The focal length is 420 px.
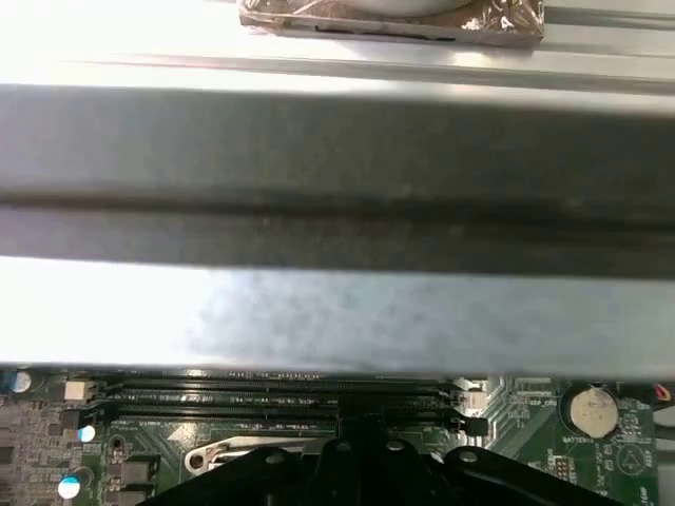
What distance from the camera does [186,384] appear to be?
0.160 meters

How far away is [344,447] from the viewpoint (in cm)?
11.0

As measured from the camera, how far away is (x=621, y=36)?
22.8 cm

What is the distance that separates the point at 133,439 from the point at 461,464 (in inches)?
5.04

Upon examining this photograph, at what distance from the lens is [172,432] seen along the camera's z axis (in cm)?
16.5

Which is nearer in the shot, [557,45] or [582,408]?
[582,408]

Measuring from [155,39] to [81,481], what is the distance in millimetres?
206

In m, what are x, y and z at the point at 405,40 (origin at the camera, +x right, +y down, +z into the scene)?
(0.037, -0.115, 0.220)

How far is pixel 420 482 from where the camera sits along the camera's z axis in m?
0.089

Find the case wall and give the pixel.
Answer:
(338,179)

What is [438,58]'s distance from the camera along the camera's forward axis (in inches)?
8.64

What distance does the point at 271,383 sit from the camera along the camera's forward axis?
0.163 meters

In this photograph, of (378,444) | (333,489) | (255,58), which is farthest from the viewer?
(255,58)

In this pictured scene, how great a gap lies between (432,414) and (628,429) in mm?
84

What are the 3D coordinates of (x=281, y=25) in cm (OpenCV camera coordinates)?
(-2.8, -12.0, 21.5)

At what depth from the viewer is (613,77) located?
0.223m

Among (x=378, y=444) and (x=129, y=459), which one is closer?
(x=378, y=444)

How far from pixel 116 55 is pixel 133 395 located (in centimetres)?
16.8

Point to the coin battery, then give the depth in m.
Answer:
[592, 409], 0.170 m
